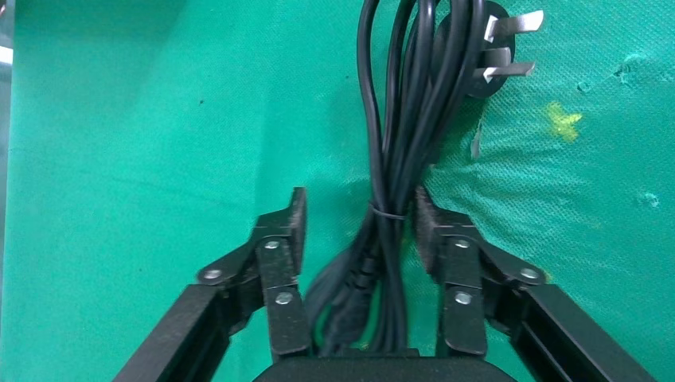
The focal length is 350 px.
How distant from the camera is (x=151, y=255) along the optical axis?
9.80 inches

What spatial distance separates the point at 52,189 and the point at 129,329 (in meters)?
0.136

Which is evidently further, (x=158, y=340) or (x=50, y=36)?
(x=50, y=36)

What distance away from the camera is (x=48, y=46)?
0.911 ft

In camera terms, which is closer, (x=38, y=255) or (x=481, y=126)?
(x=481, y=126)

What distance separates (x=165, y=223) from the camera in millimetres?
240

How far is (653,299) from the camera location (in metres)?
0.140

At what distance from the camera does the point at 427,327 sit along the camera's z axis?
181 mm

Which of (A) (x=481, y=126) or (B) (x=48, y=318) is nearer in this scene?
(A) (x=481, y=126)

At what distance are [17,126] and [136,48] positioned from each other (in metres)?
0.159

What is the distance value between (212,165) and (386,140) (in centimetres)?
11.8

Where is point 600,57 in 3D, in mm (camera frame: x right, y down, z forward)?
(109, -57, 143)

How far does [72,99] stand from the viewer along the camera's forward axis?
0.890ft

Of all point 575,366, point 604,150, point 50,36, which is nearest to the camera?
point 575,366

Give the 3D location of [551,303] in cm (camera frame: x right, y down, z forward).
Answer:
(5.8, 3.0, 9.4)

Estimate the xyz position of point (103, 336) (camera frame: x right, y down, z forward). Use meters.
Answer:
(-0.192, 0.115, 0.280)

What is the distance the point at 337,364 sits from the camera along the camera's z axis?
72mm

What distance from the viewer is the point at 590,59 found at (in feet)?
0.472

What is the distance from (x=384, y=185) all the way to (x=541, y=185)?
69mm

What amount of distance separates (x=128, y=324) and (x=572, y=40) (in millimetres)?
333

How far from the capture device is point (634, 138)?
5.48 inches

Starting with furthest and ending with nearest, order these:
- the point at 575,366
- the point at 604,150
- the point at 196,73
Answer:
the point at 196,73 > the point at 604,150 > the point at 575,366

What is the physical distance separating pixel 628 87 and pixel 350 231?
0.138 metres
